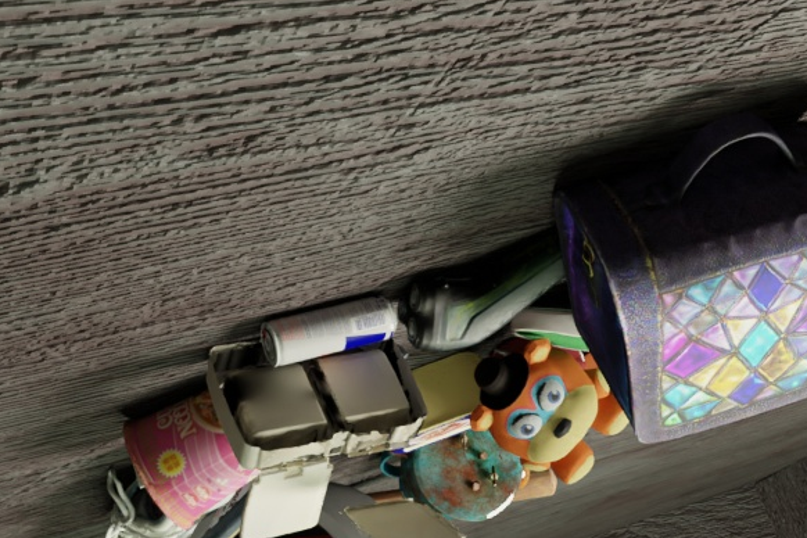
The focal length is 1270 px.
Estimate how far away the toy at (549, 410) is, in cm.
112.9
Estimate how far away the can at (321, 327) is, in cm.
90.5
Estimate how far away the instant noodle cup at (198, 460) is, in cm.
98.1
